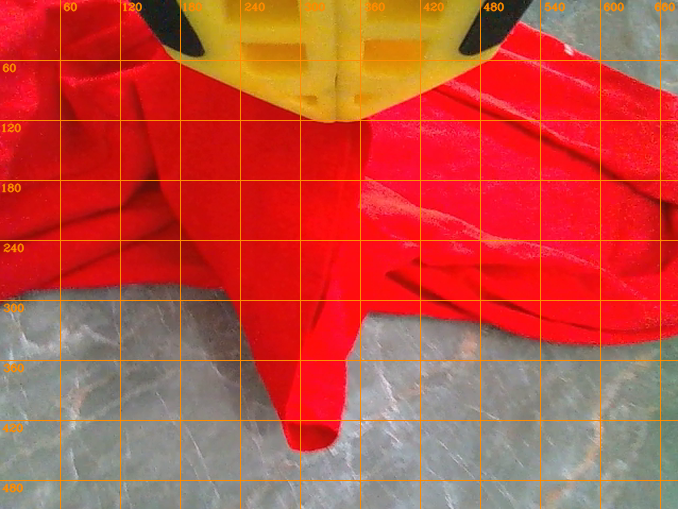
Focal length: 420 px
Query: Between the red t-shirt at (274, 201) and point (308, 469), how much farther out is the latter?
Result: about 5.8 centimetres
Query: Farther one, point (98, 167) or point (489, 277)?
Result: point (489, 277)
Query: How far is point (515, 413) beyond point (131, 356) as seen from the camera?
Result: about 7.6 centimetres
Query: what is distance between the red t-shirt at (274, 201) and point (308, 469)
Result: about 12.6 centimetres
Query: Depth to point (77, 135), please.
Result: about 16.7 centimetres
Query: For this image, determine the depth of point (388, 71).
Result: about 7.1 centimetres
